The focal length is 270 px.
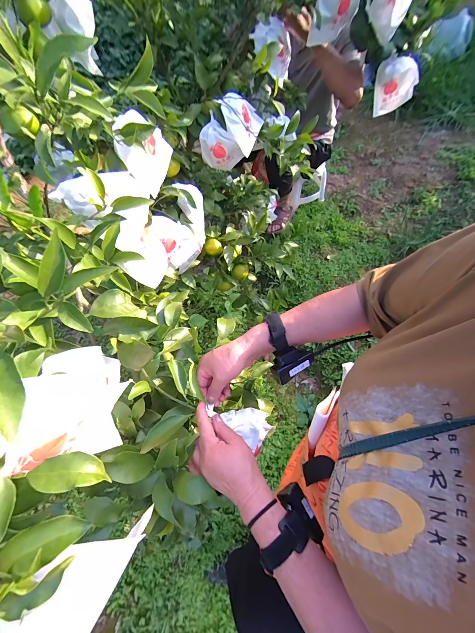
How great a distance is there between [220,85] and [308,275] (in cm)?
90.6

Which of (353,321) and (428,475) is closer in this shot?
(428,475)

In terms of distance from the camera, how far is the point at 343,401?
32.0cm

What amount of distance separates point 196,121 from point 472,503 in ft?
3.538

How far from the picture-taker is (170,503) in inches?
15.28

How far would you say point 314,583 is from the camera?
285 millimetres

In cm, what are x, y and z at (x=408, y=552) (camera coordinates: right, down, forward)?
(12.6, 17.4, 19.7)

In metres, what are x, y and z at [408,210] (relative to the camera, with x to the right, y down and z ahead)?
(1.026, -0.635, 1.595)

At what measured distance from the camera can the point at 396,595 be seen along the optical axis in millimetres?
193

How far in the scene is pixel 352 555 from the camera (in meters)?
0.232

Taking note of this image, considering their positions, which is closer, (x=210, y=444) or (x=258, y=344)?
(x=210, y=444)

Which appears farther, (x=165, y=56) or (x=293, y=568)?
(x=165, y=56)

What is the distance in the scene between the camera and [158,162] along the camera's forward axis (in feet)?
2.114

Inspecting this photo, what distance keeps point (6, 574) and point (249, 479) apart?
0.243m

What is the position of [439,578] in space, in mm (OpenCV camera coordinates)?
(133, 173, 176)

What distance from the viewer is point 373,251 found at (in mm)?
1485

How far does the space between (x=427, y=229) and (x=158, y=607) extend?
2042 mm

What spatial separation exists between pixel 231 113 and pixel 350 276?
3.175ft

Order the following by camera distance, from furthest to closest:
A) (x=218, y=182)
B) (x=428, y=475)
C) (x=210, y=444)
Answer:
(x=218, y=182) → (x=210, y=444) → (x=428, y=475)

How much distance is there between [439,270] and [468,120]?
100.59 inches

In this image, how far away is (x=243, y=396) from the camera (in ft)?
1.592

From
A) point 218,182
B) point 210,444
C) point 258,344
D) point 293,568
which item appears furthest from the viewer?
point 218,182

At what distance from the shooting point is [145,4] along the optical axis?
2.459 ft
